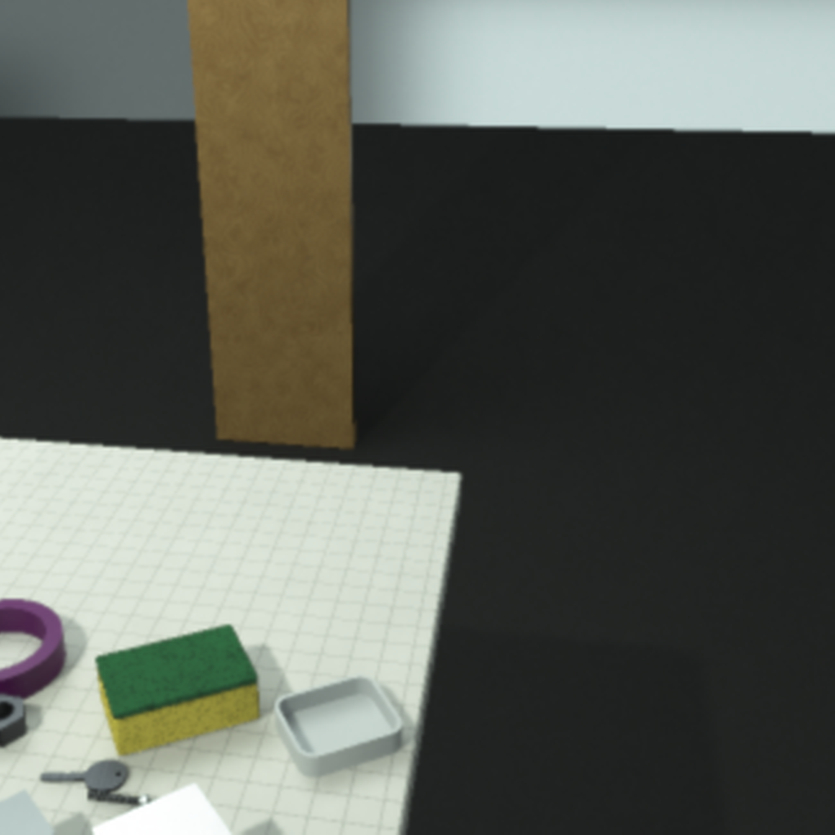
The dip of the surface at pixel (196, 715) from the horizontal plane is 90°.
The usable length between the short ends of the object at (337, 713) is 71 millimetres.
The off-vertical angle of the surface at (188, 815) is 90°.
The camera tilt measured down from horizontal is 27°.
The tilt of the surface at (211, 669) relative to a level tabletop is 0°.
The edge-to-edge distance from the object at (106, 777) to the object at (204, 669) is 6 millimetres.
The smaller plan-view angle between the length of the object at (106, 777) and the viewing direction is 86°.
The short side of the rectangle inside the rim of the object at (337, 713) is 59 millimetres.
